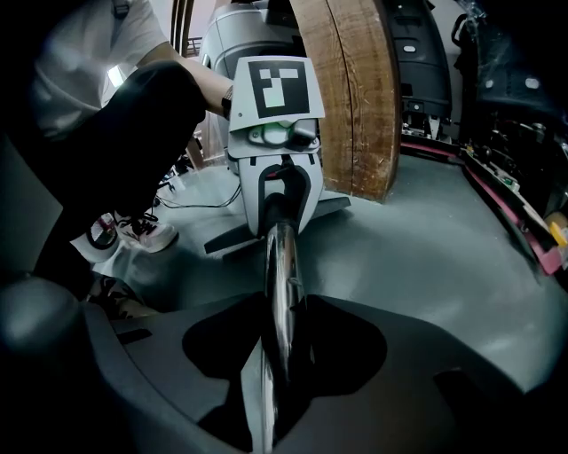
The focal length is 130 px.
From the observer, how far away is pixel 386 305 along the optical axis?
0.124 metres

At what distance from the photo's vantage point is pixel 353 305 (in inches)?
2.66

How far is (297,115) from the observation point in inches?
4.12

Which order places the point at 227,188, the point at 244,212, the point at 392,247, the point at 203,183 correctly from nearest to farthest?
the point at 392,247 < the point at 244,212 < the point at 227,188 < the point at 203,183

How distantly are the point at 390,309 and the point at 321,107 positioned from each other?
0.233 meters

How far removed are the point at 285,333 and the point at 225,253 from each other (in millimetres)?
211

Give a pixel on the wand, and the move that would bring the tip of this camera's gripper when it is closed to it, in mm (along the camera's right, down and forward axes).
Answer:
[283, 267], offset (6, -20, 4)

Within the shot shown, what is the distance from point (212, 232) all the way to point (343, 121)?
382 millimetres

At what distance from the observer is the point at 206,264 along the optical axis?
0.236 metres

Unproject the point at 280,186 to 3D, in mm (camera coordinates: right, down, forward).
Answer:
(-14, -137, 425)

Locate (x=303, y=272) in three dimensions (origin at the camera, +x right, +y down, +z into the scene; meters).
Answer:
(0.027, 0.063, 0.186)

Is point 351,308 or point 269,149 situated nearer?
point 351,308

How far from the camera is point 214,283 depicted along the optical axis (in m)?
0.201

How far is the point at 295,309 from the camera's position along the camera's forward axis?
0.091 m

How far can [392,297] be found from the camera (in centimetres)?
12.8

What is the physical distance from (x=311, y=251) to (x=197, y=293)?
20.6cm

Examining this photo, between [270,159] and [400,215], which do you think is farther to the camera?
[400,215]

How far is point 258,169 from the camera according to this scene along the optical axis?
141mm
